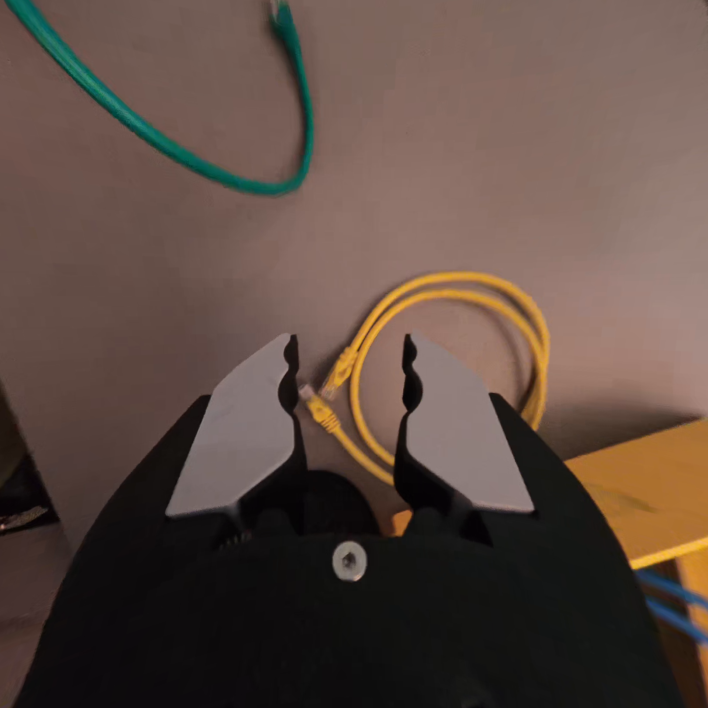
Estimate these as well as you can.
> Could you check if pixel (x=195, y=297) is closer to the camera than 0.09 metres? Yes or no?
no
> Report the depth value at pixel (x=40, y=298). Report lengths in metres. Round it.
around 0.21 metres
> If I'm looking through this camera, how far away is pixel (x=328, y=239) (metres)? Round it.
around 0.22 metres
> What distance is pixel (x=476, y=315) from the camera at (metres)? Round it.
around 0.22 metres
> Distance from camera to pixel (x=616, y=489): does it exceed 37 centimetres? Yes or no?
no
